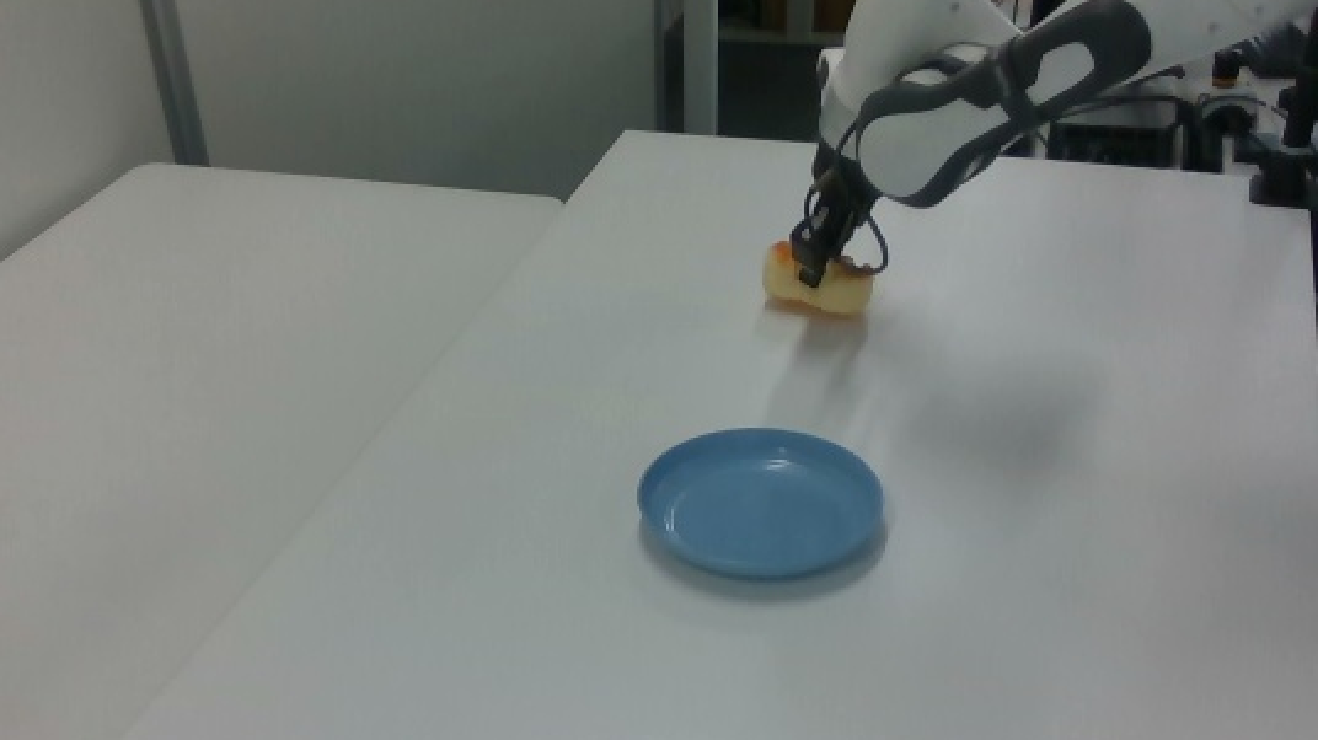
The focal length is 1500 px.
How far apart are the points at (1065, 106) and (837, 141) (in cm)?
27.7
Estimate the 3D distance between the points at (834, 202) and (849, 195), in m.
0.017
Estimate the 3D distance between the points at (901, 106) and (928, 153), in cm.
4.2
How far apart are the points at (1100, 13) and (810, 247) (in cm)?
40.3
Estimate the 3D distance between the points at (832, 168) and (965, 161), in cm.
22.1
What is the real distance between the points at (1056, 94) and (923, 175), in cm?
12.4
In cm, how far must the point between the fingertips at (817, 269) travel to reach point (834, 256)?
2.0
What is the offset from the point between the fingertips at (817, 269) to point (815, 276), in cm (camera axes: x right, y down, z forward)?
-0.7, 1.1, -2.3
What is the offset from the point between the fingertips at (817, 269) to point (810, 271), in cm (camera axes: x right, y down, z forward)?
-1.4, 0.8, -3.3
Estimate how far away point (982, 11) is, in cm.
119.1
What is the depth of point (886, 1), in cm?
119.9
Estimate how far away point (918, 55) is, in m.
1.223
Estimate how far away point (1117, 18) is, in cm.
101.5
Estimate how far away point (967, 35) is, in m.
1.194
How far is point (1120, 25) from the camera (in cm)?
101.7
